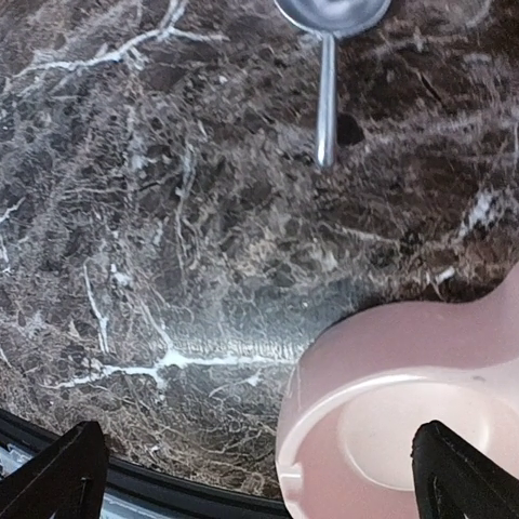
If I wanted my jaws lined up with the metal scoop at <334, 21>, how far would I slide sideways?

3.5 centimetres right

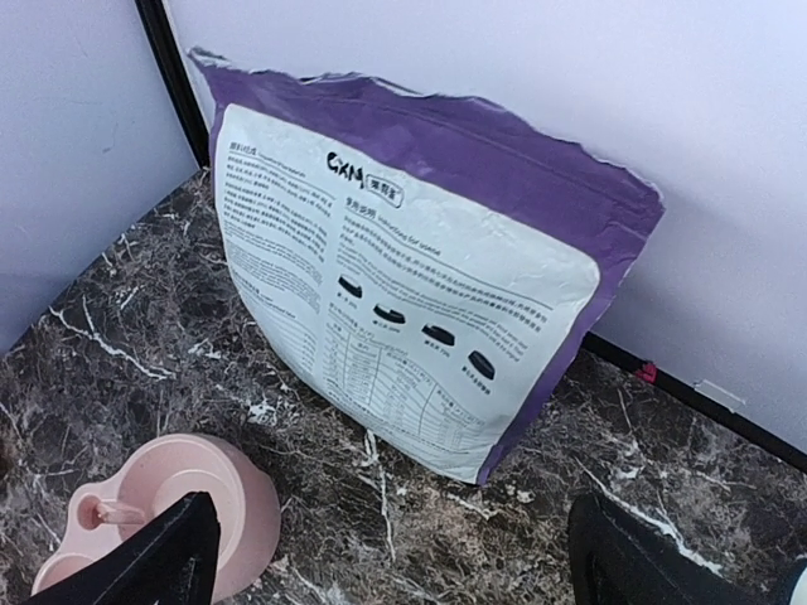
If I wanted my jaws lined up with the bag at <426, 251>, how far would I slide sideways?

1.5 centimetres right

